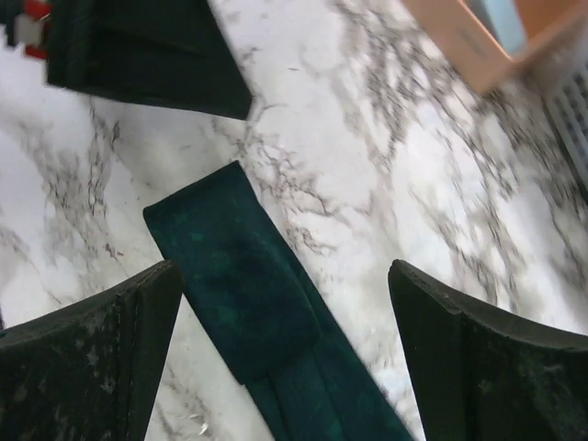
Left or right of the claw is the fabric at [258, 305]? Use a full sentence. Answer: The fabric at [258, 305] is positioned to the gripper's left.
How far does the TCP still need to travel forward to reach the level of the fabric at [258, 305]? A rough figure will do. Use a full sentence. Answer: In the pointing direction, the distance still to close between the jaws and the fabric at [258, 305] is 8 mm.
